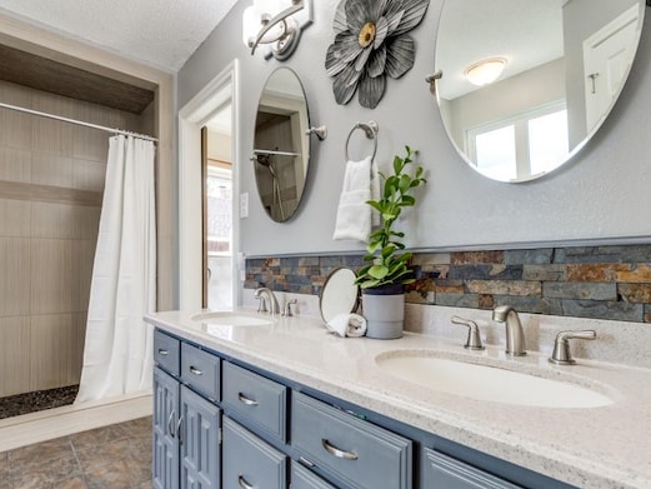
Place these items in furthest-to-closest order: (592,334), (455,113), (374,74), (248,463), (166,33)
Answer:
(166,33), (374,74), (455,113), (248,463), (592,334)

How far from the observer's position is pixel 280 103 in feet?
5.75

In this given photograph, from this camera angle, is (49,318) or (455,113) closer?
(455,113)

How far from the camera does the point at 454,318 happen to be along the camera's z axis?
97 centimetres

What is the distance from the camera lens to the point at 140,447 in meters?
1.98

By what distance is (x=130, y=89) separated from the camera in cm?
280

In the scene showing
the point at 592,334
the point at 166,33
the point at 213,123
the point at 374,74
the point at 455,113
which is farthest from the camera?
the point at 213,123

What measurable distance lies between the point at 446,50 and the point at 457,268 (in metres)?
0.64

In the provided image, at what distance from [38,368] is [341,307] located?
9.06 ft

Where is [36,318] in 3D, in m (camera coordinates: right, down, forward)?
(-2.25, 0.58, 2.68)

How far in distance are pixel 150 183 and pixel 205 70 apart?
0.88m

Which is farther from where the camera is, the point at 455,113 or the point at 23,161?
the point at 23,161

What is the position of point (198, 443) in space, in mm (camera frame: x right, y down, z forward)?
(-420, 654, 1138)

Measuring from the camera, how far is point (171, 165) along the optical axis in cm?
275

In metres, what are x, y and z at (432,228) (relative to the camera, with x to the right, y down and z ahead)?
(0.32, -0.05, 1.12)

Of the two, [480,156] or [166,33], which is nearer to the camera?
[480,156]

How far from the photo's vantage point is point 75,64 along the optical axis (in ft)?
7.92

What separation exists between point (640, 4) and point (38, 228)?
11.5ft

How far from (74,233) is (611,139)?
134 inches

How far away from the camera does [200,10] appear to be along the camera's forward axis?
85.3 inches

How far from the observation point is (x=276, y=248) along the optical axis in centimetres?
175

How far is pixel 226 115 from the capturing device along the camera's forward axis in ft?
10.3

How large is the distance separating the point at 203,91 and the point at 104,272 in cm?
139
